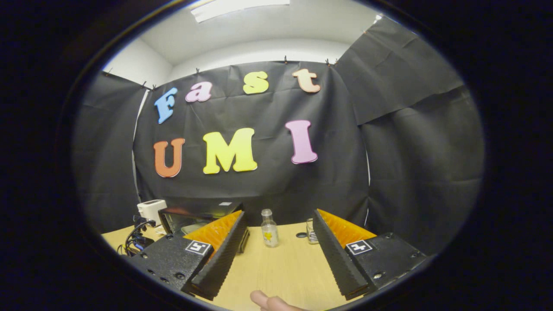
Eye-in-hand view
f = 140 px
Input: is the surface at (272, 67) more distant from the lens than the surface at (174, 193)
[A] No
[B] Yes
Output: [B]
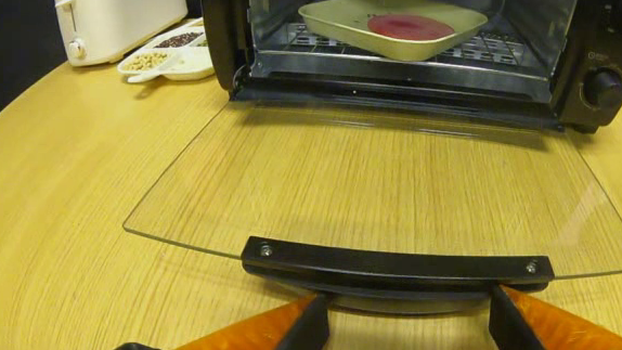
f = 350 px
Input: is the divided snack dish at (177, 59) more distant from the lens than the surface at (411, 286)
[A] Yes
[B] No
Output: [A]
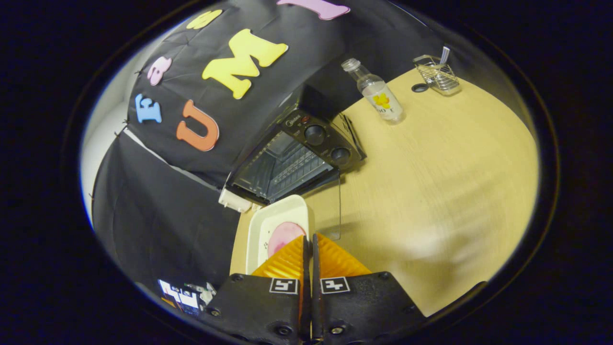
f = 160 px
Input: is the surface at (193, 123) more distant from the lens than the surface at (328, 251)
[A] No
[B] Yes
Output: [B]
